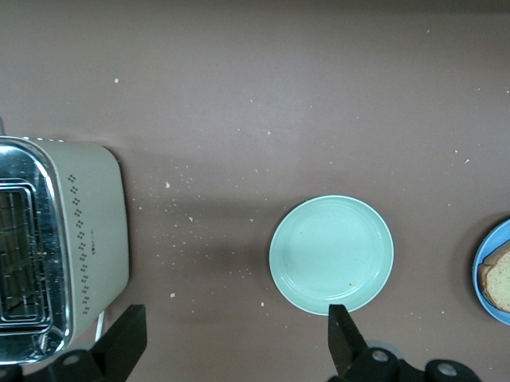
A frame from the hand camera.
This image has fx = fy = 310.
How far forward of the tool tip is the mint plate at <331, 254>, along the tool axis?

33.9 cm

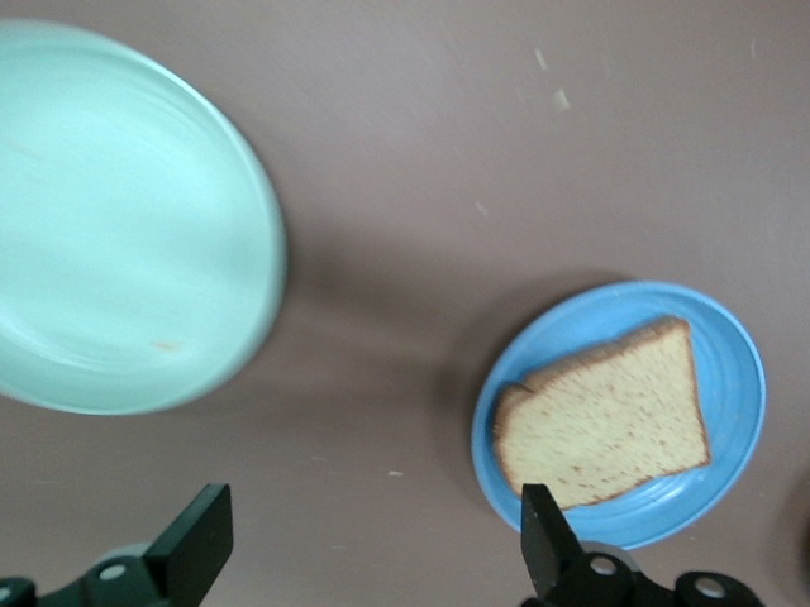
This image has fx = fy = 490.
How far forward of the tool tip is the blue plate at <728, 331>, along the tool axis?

14.9 cm

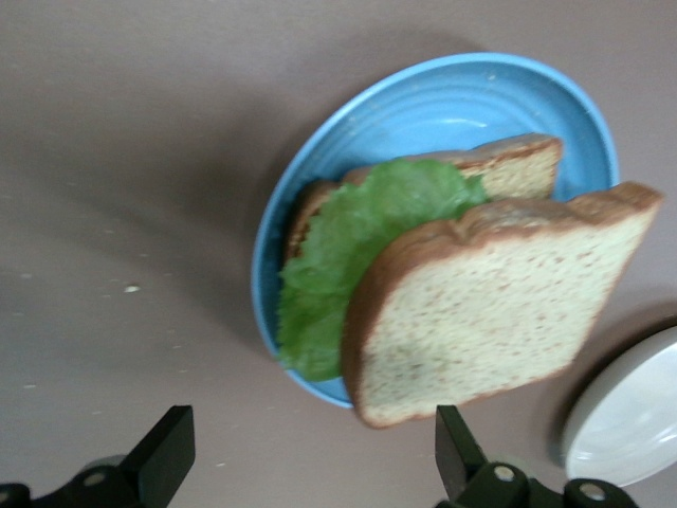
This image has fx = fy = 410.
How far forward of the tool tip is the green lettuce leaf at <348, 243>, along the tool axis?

1.3 cm

